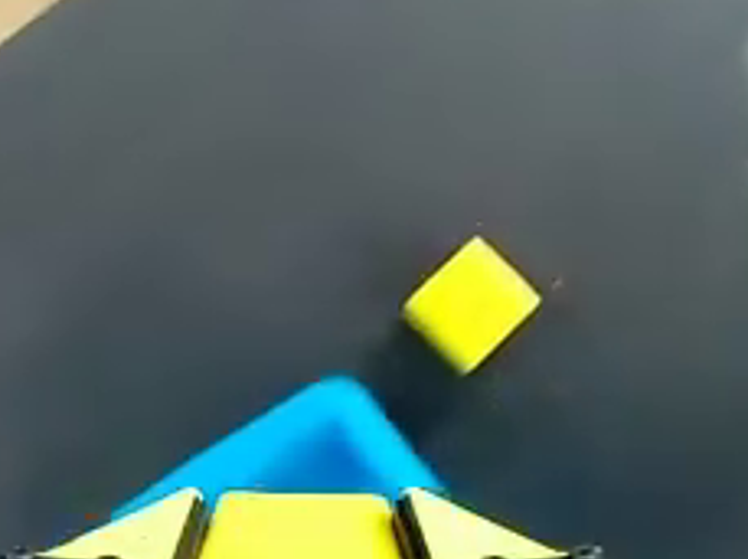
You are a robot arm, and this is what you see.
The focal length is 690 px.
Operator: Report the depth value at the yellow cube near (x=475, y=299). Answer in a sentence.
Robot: Along the camera's viewing axis, the yellow cube near (x=475, y=299) is 8.3 in out.
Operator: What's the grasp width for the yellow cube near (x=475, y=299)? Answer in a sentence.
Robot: The estimated width of the yellow cube near (x=475, y=299) is 1.4 in.
